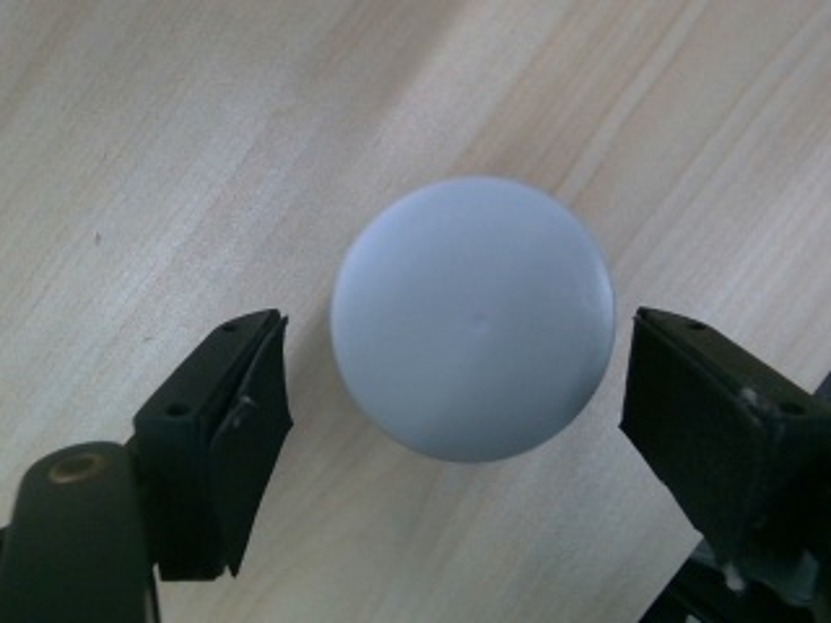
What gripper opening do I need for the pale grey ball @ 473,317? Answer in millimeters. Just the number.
42
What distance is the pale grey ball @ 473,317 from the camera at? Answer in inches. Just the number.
3.2
